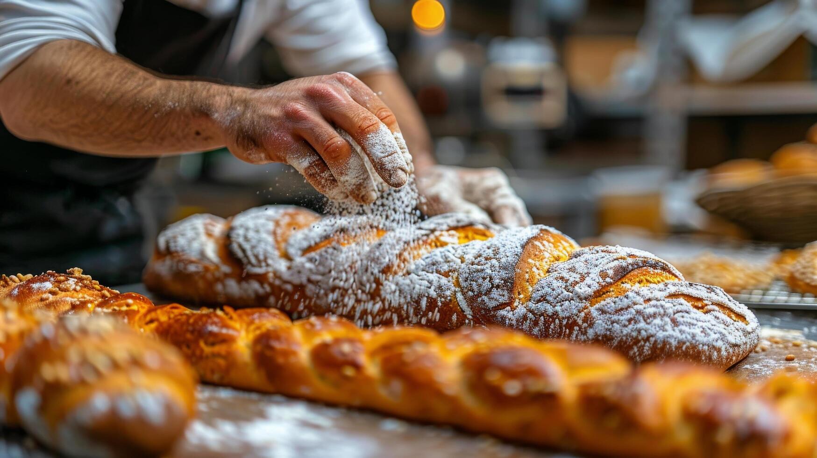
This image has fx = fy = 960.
**Question:** Which is farther from the spot the photo was taken from, the braided bread loaf at (452, 280) or point (204, 344)?
A. point (204, 344)
B. the braided bread loaf at (452, 280)
**Answer:** B. the braided bread loaf at (452, 280)

**Question:** So how far away from us is point (103, 62) in this picture?
A. 29.0 inches
B. 63.4 inches
**Answer:** A. 29.0 inches

**Question:** How much further from the lens than point (422, 342) is point (290, 257)?
A. 9.6 inches
B. 4.7 inches
**Answer:** A. 9.6 inches

**Question:** So how far is the braided bread loaf at (452, 280) from point (422, 342)?
A. 13.9 inches
B. 6.5 inches
C. 63.9 inches
D. 29.8 inches
**Answer:** B. 6.5 inches

